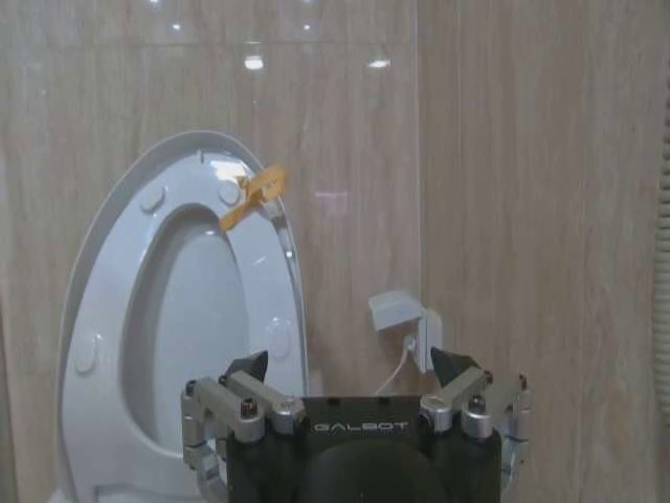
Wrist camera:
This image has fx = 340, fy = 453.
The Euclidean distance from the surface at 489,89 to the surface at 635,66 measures 10 inches.
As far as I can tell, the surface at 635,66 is 12 inches from the camera.
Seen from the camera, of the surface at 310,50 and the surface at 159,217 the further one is the surface at 310,50.
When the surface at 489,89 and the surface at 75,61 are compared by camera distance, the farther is the surface at 75,61.
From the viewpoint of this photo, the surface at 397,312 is 30 inches away.
